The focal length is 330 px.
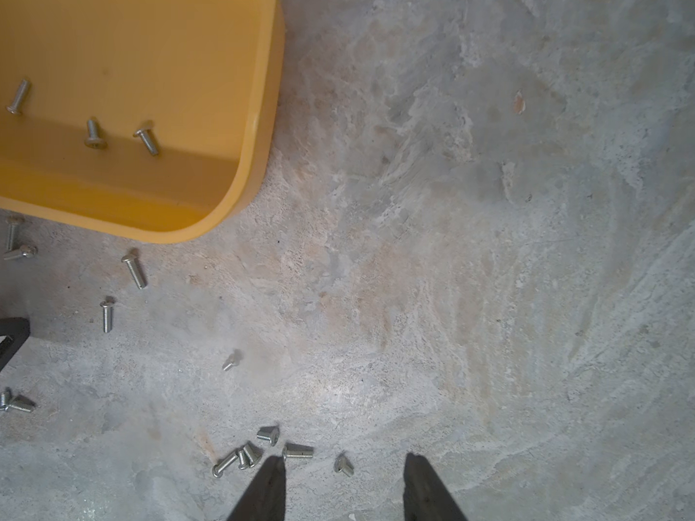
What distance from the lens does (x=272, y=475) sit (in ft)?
0.262

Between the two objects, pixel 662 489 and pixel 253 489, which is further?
pixel 662 489

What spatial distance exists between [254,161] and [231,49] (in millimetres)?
97

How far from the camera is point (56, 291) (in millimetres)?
245

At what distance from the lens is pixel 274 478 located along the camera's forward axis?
0.259 ft

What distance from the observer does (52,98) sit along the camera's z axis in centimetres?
22.5

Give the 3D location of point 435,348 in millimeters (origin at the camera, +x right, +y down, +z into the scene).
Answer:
(63, 60, 236)

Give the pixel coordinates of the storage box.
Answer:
[267,100]

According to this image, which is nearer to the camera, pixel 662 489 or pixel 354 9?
pixel 354 9

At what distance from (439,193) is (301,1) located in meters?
0.141

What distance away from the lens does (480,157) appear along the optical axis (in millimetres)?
219

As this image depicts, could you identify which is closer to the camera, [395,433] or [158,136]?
[158,136]

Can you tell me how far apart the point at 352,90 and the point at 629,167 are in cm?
18.2

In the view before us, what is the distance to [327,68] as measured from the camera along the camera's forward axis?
0.218 m

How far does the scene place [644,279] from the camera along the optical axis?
0.733ft

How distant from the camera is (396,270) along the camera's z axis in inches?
9.08

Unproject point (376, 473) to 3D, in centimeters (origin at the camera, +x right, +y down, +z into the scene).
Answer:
(2.2, 15.7, 25.0)

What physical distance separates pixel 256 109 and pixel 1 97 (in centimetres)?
20.6
